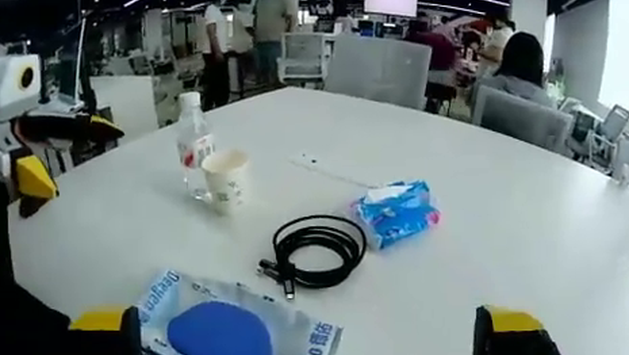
**Which of the small blue tissue packet at <392, 210> or the blue lid sits with a smaller gap to the image's lower border?**
The blue lid

**Measured horizontally, which is nearer the left border of the photo: the paper cup or the small blue tissue packet at <392, 210>?**
The paper cup

**Pushing a blind up over this picture from the bottom, which disappears first: the paper cup or the blue lid?**
The blue lid

**Imagine walking toward the camera from a point far beyond both objects along its line of sight. Which would you reach second, the blue lid or the paper cup?**
The blue lid

**If the robot finishes with the small blue tissue packet at <392, 210> and moves on to the blue lid, is its sideways motion in the image to the right or left?**
Left

